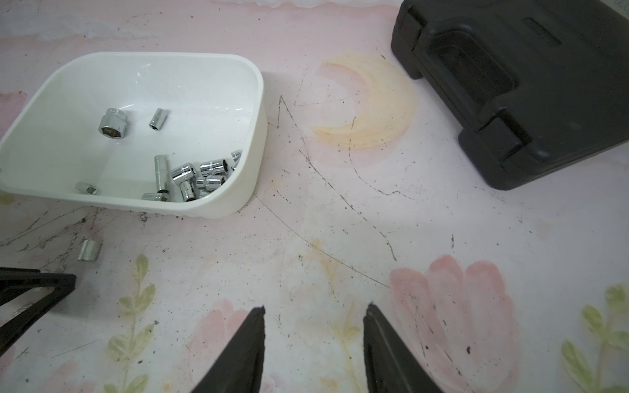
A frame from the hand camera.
In this image, the small chrome socket at (112, 127) sits on the gripper's left.
The approach-axis offset between the TCP and the small chrome socket at (112, 127) is 21.2 centimetres.
The gripper's vertical error to the small chrome socket at (112, 127), expressed in its own frame, is 3.4 centimetres up.
